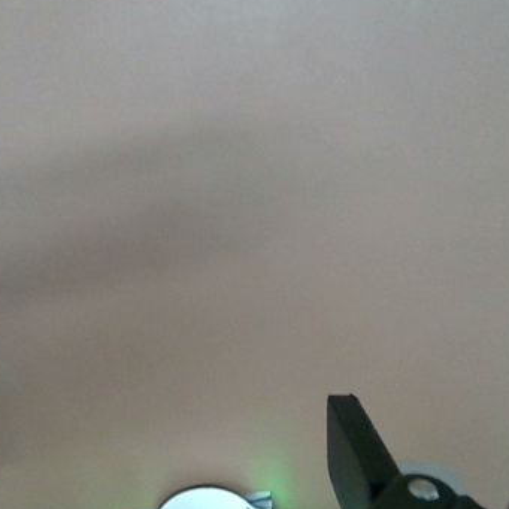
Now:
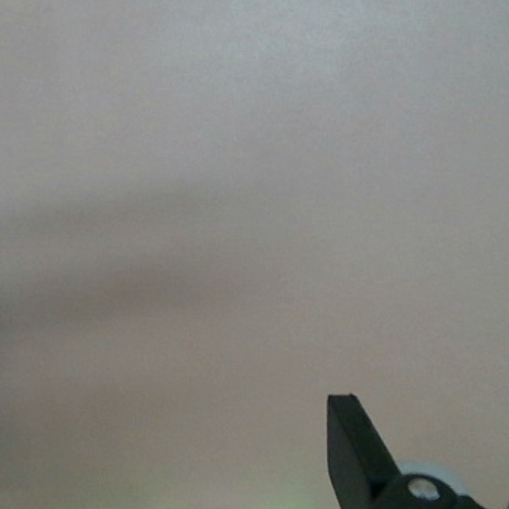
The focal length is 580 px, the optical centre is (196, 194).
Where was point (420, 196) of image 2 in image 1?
[370, 153]
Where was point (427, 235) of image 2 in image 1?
[381, 191]
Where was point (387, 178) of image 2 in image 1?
[337, 139]
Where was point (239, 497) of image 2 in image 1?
[222, 452]
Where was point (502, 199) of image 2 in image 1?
[451, 149]
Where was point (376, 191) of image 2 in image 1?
[327, 153]
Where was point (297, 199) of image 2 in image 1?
[250, 167]
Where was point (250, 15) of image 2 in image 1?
out of view
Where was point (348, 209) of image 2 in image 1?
[301, 173]
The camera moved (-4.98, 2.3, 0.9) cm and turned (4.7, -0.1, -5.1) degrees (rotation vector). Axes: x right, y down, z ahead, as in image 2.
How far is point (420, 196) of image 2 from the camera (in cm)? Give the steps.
Match in image 1: (370, 153)
Lens distortion: small
With the camera's turn undone = (370, 153) rotated by (-4.7, 0.1, 5.1) degrees = (372, 216)
Shift in x = 372 − 420 = -48 px
Pixels from centre = 372 − 196 = 176 px
Depth = (focal length × move right − pixels from centre × move ahead) / shift = (580 × (-4.98) − 176 × 0.9) / (-48) = (-2888.4 − 158.4) / (-48) = -3046.8 / (-48) = 63.5 cm
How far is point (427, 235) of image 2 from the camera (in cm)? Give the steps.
Match in image 1: (381, 191)
Lens distortion: small
With the camera's turn undone = (381, 191) rotated by (-4.7, 0.1, 5.1) degrees = (380, 255)
Shift in x = 380 − 427 = -47 px
Pixels from centre = 380 − 196 = 184 px
Depth = (focal length × move right − pixels from centre × move ahead) / shift = (580 × (-4.98) − 184 × 0.9) / (-47) = (-2888.4 − 165.6) / (-47) = -3054 / (-47) = 65.0 cm
